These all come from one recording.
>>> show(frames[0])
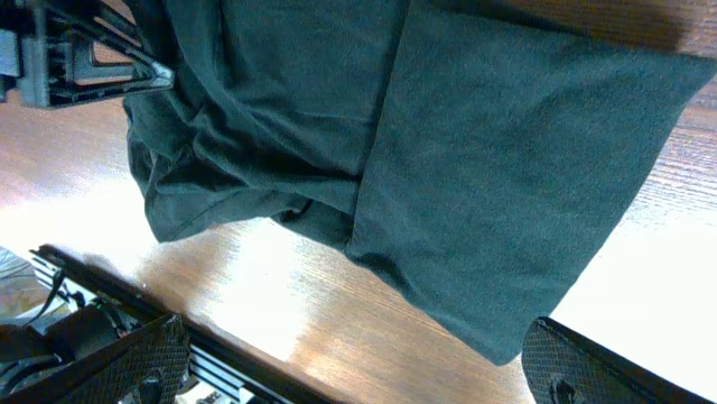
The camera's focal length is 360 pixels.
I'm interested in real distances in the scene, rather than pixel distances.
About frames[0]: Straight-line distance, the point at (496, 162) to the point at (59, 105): 277 millimeters.
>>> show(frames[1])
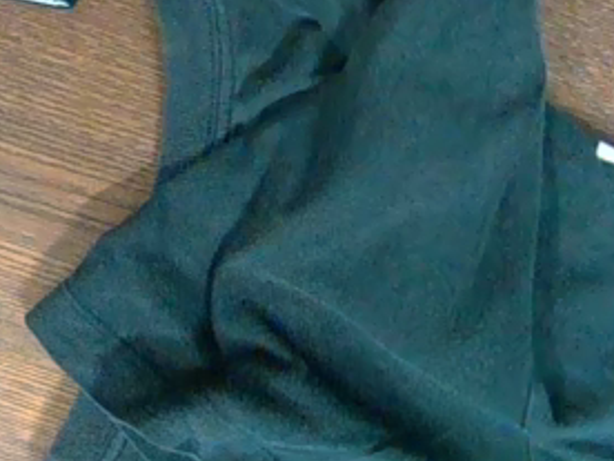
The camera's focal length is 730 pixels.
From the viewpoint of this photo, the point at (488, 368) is 283 millimeters away.
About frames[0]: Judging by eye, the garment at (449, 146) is 215 millimeters from the camera.
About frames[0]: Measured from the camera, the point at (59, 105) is 235 millimeters away.
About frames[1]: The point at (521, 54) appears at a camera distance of 273 millimeters.
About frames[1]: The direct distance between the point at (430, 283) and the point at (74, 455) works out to 156 millimeters.
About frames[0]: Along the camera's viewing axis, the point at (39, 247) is 579 millimeters out.
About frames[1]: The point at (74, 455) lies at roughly 277 millimeters from the camera.
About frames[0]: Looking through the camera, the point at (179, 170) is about 303 millimeters away.
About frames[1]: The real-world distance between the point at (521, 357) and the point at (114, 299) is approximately 157 millimeters.
